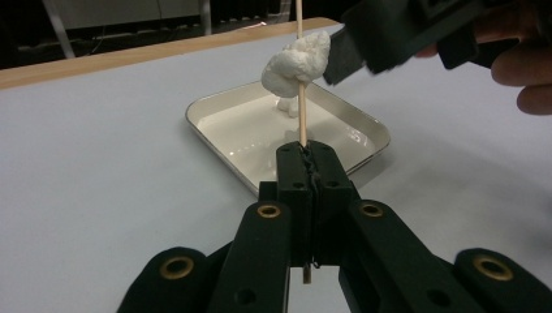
Which one is less deep in the scene, point column 172, row 148 or point column 261, row 63? Answer: point column 172, row 148
Is point column 242, row 74 more distant from the camera than 16 centimetres? Answer: yes
what is distance of point column 225, row 26 to the camera
In cm, please. Answer: ~220.1 centimetres
Distance of point column 146, row 184 from the lens, in cm? Answer: ~21.5 centimetres
From the viewpoint of this shot, is point column 106, row 189 under 42 centimetres away? Answer: yes
